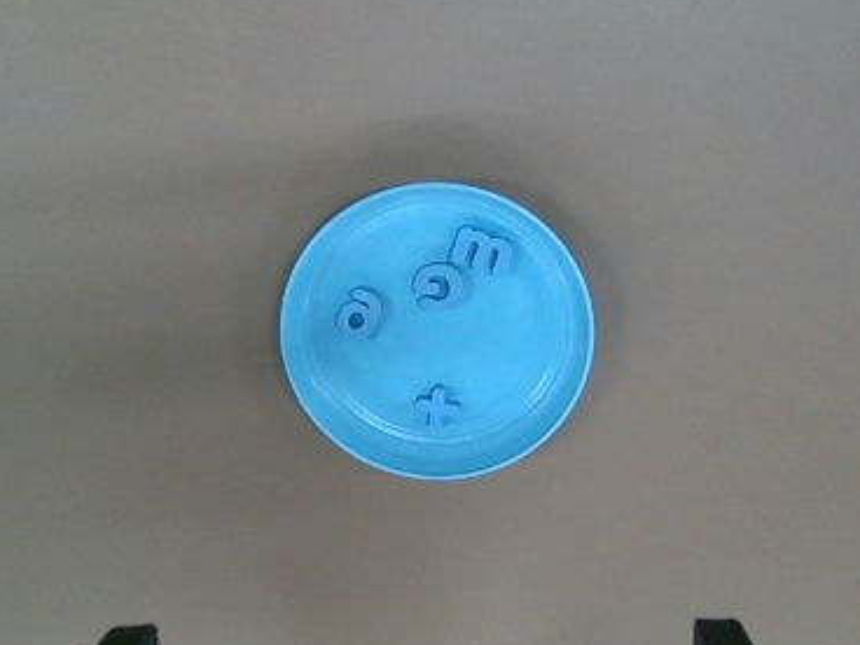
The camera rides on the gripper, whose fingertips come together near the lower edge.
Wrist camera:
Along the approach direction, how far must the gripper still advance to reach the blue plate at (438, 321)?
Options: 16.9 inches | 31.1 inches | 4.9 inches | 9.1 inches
16.9 inches
